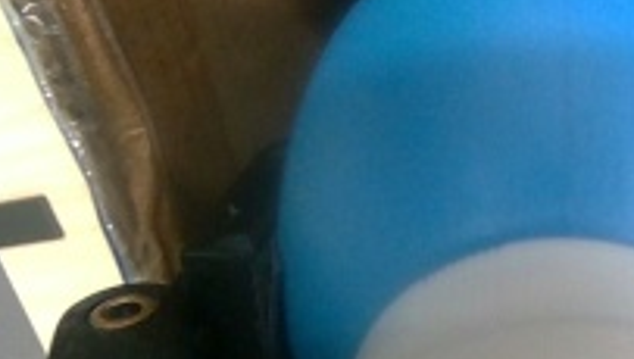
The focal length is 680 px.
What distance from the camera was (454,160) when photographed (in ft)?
0.23

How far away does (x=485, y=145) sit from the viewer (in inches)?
2.70

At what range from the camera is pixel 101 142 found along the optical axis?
7.5 cm

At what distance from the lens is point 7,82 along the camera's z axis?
298 millimetres

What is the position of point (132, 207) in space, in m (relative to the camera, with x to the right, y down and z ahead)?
(-0.019, 0.003, 0.079)

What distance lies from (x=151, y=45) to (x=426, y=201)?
3.7cm

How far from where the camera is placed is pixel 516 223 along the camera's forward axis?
67 millimetres

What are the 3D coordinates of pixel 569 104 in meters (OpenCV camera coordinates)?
(0.026, -0.008, 0.066)

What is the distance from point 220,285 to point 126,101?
0.074 ft

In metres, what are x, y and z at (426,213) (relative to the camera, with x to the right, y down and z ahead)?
(0.012, 0.004, 0.071)

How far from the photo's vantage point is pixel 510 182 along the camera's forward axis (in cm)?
6.8

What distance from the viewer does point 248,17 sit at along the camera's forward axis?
110 millimetres

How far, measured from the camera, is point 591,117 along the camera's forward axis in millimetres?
66

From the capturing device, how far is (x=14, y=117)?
0.30m

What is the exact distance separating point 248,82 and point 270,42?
24 mm
